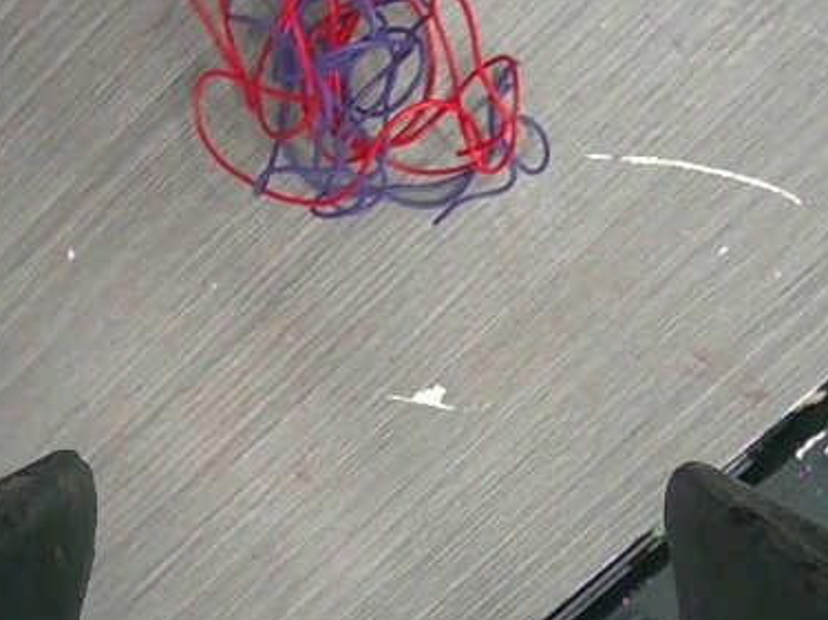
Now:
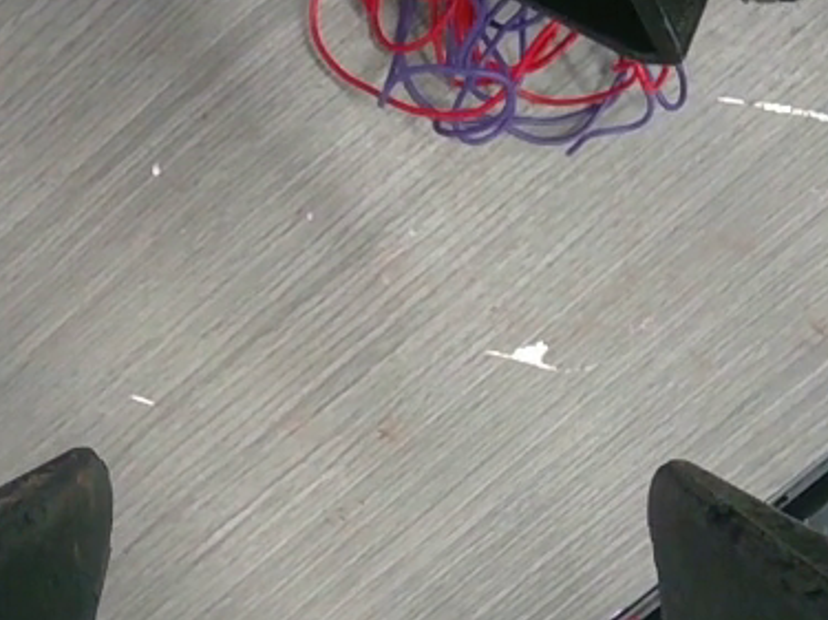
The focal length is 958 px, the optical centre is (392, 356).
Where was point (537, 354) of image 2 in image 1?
[436, 396]
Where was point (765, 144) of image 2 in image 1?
[634, 193]
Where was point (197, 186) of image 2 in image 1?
[109, 265]
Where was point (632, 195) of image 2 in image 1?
[512, 247]
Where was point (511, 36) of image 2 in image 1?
[374, 120]
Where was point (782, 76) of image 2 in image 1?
[645, 131]
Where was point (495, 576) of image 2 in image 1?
[415, 598]
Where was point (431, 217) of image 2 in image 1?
[326, 279]
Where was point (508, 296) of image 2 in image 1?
[404, 346]
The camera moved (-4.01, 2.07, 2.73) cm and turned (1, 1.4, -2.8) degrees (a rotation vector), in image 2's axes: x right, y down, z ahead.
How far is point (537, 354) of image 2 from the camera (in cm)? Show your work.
Match in image 1: (436, 396)
Lens distortion: small
Corrected for the turn = (436, 396) rotated by (-1, -1.4, 2.8) degrees = (410, 414)
Parallax in x = 410 - 537 = -127 px
Pixels from centre = 410 - 392 = 18 px
Depth = (focal length * move right - pixels from centre * move ahead) / parallax = (958 * (-4.01) - 18 * 2.73) / (-127) = (-3841.58 - 49.14) / (-127) = -3890.72 / (-127) = 30.6 cm
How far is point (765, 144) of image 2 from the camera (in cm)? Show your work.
Match in image 1: (634, 193)
Lens distortion: small
Corrected for the turn = (634, 193) rotated by (-1, -1.4, 2.8) degrees = (616, 222)
Parallax in x = 616 - 765 = -149 px
Pixels from centre = 616 - 392 = 224 px
Depth = (focal length * move right - pixels from centre * move ahead) / parallax = (958 * (-4.01) - 224 * 2.73) / (-149) = (-3841.58 - 611.52) / (-149) = -4453.1 / (-149) = 29.9 cm
